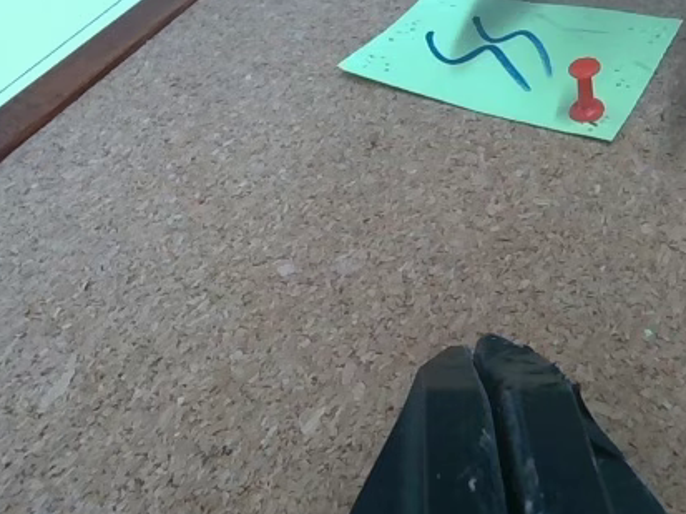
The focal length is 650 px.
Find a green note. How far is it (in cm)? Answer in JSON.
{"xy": [529, 85], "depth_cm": 15.8}
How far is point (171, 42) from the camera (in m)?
0.200
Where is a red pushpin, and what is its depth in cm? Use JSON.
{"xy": [587, 110], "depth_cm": 14.7}
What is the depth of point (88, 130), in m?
0.172
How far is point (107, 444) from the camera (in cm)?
10.7
